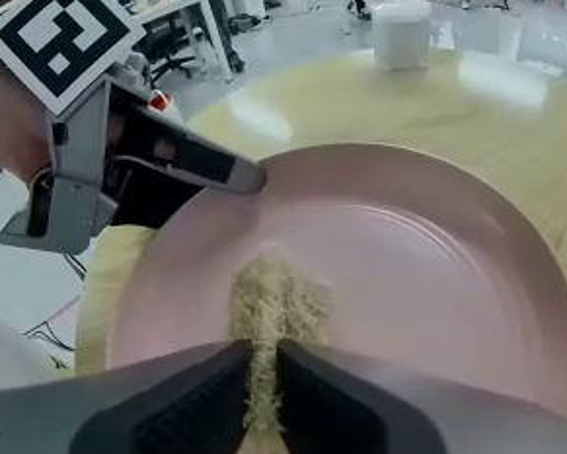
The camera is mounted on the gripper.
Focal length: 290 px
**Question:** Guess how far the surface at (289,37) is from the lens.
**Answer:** Around 289.2 centimeters.

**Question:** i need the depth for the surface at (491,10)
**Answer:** The camera is 260.5 centimeters from the surface at (491,10).

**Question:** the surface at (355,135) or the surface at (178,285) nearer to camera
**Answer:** The surface at (178,285), by the look of it.

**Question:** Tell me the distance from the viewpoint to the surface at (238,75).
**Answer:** 245.5 centimeters from the camera.

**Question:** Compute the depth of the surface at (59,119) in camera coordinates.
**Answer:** 12.0 centimeters, roughly.

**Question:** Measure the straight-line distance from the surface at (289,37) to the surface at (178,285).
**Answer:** ~345.4 centimeters

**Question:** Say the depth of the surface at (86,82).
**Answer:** Roughly 11.8 centimeters from the viewpoint.

